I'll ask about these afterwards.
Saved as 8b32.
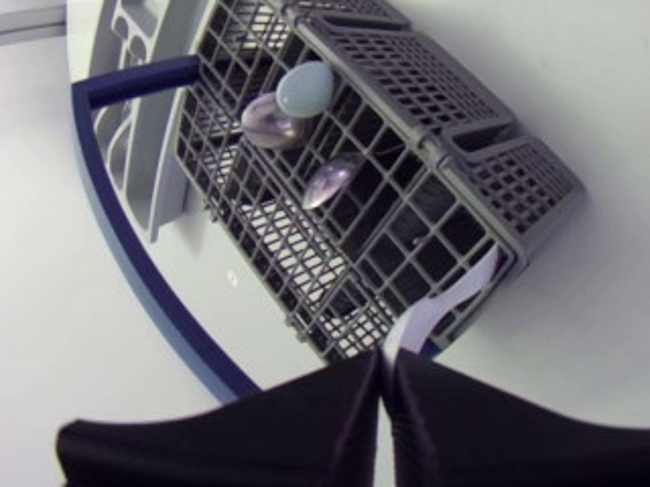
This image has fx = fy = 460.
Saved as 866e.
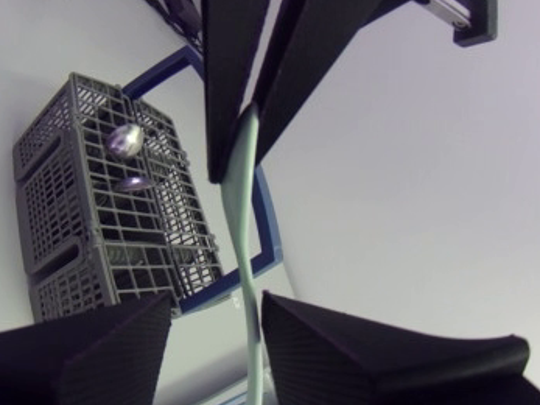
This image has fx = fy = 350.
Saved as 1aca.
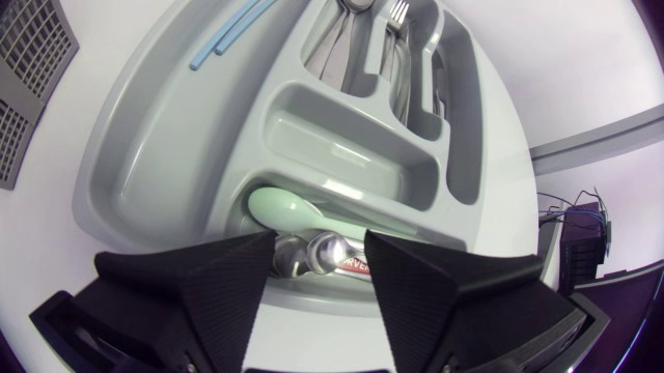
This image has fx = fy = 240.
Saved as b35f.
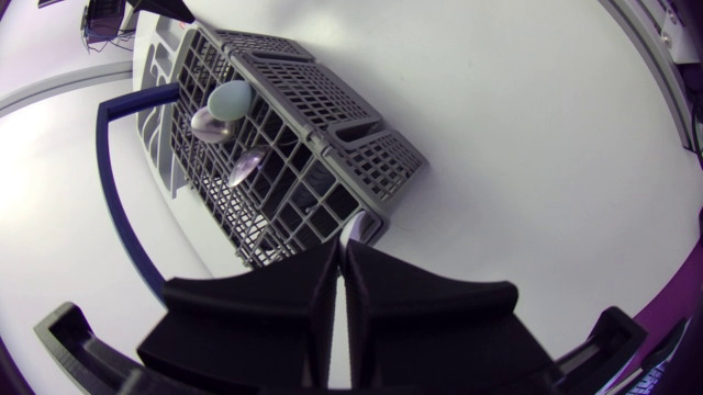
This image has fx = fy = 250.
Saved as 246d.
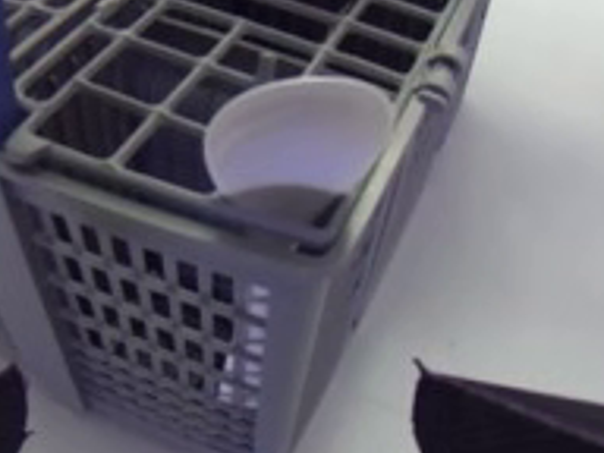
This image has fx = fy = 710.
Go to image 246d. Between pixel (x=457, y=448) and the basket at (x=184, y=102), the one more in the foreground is pixel (x=457, y=448).
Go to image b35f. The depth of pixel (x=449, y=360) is 2.9 centimeters.
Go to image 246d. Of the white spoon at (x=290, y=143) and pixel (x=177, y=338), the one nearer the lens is the white spoon at (x=290, y=143).
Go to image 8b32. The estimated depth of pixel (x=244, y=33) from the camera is 23.6 centimeters.
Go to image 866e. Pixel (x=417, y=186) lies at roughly 73.7 centimeters from the camera.
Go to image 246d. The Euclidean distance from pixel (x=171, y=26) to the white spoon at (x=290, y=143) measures 4.8 centimeters.
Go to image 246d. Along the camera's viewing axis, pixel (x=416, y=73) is 14.7 centimeters out.
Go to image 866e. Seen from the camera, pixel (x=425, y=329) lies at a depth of 67.1 centimeters.
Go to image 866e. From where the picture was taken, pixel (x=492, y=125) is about 67.4 centimeters away.
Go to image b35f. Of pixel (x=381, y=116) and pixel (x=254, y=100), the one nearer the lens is pixel (x=254, y=100).
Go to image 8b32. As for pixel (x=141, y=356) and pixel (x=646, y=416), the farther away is pixel (x=141, y=356).
